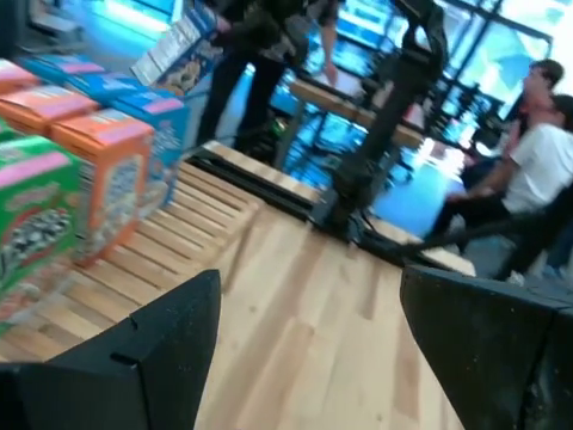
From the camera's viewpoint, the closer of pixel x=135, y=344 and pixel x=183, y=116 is pixel x=135, y=344.
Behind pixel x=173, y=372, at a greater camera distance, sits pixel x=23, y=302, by 19.2 cm.
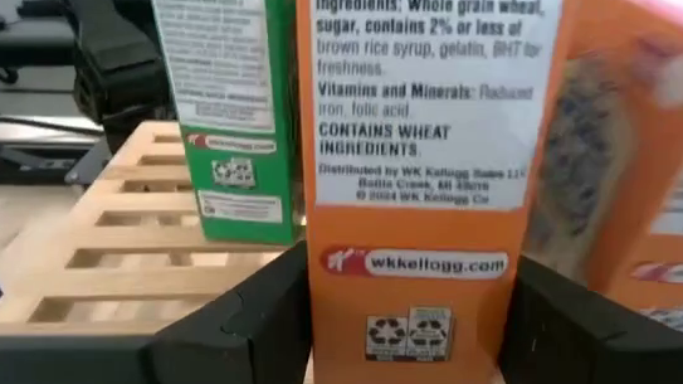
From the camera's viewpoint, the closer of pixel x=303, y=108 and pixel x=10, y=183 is pixel x=303, y=108.
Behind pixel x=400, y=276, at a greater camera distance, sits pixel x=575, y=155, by 3.5 cm.
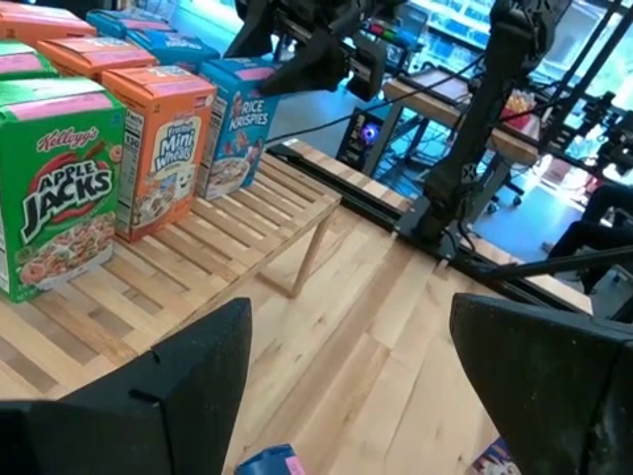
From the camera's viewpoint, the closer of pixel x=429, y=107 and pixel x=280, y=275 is pixel x=280, y=275.
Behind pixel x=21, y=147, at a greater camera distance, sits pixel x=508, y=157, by 175.3 cm.
